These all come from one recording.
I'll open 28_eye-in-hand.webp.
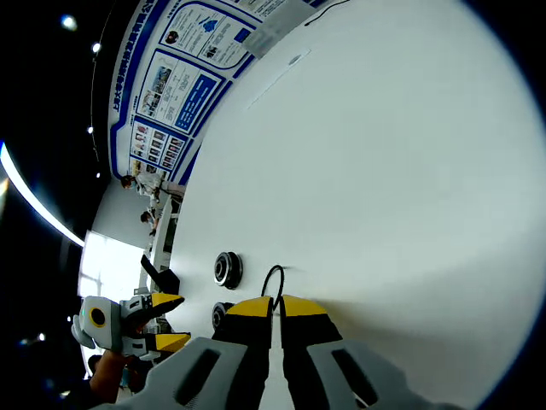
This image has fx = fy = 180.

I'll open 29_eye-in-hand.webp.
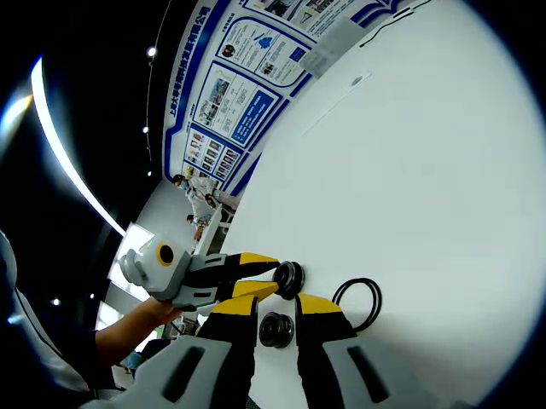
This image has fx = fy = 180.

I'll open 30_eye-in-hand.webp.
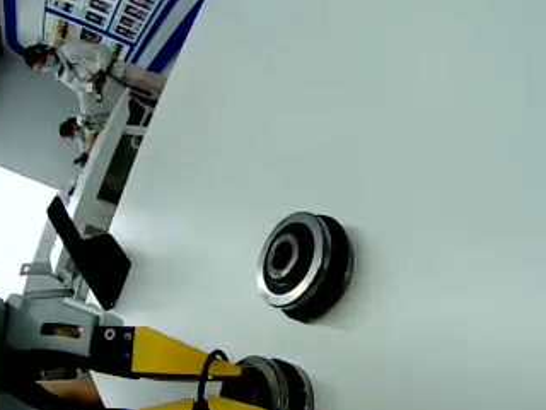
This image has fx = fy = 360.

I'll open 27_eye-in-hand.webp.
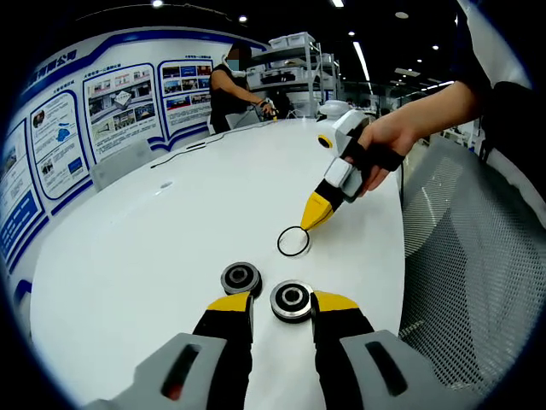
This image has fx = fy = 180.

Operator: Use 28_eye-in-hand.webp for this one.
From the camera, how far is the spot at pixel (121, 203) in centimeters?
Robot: 303.5 cm.
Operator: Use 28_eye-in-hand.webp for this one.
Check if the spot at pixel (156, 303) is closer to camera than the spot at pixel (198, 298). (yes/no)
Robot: Yes.
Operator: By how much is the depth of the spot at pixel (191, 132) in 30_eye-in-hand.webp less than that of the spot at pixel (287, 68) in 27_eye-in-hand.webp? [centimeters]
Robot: 154.8 cm.
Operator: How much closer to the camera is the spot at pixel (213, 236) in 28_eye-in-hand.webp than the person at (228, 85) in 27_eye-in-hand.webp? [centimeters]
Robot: 88.9 cm.
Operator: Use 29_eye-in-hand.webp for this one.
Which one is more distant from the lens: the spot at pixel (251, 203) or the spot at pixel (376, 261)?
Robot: The spot at pixel (251, 203).
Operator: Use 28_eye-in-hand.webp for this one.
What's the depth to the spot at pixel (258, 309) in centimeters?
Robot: 8.4 cm.
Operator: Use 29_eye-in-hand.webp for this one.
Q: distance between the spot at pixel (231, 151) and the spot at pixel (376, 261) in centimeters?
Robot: 316.4 cm.
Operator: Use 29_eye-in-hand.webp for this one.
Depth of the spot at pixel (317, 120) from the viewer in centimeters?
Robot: 42.3 cm.
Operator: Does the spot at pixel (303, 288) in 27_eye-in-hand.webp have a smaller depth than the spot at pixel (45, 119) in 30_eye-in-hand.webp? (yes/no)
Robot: Yes.
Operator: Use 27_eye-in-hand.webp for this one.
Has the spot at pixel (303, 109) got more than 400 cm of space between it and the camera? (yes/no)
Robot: No.
